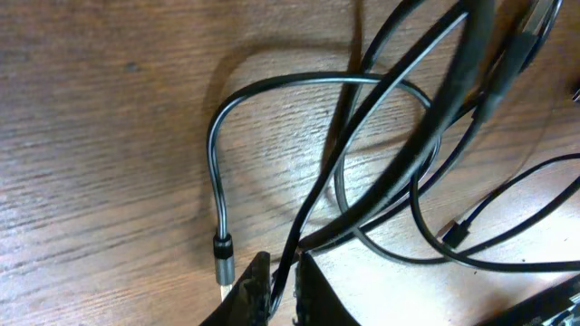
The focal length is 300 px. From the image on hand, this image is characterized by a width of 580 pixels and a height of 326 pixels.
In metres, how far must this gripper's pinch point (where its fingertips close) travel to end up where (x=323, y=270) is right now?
0.082

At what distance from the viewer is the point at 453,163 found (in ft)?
0.508

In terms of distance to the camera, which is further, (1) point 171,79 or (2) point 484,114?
(2) point 484,114

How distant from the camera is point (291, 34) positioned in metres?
0.089

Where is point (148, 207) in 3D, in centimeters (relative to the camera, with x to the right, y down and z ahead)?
(-5.0, 1.5, 10.2)

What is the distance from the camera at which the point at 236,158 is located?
0.105 meters

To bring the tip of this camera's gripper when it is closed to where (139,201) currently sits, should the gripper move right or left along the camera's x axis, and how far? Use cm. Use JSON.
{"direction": "left", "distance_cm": 5.1}

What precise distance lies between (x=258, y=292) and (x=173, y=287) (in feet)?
0.260

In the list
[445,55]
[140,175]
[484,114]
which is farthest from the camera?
[484,114]

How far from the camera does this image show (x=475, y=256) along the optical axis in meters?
0.252

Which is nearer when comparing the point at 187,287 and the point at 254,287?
the point at 254,287

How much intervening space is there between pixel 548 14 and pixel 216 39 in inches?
5.60

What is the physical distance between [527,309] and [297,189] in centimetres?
49.4

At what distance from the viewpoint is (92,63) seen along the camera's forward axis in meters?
0.074

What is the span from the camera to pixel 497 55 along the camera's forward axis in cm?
13.0

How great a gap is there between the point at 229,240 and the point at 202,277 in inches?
1.03

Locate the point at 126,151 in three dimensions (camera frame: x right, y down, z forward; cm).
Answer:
(-5.0, -0.4, 8.9)

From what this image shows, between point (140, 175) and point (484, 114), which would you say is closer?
point (140, 175)

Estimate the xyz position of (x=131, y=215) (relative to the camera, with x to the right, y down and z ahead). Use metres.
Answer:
(-0.055, 0.018, 0.102)

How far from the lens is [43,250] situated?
9.6cm

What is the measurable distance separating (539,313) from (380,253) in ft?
1.396

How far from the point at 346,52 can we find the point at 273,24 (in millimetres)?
28

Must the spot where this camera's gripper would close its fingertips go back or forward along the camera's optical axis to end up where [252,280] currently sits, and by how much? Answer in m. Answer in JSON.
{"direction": "back", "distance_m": 0.023}

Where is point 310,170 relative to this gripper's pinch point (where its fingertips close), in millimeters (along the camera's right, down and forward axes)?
(9, -31, 27)

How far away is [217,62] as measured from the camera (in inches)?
3.35

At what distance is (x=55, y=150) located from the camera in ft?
0.266

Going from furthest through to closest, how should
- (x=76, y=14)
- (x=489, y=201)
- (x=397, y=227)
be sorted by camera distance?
1. (x=489, y=201)
2. (x=397, y=227)
3. (x=76, y=14)
